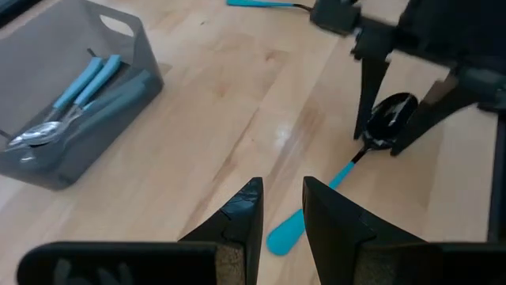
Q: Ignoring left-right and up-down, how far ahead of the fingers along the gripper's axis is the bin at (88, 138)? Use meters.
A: 0.17 m
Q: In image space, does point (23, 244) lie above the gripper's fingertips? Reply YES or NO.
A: NO
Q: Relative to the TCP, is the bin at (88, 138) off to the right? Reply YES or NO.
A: NO
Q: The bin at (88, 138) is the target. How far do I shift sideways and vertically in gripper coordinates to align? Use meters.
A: 0.20 m to the left, 0.04 m down
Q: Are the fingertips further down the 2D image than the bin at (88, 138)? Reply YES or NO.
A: YES
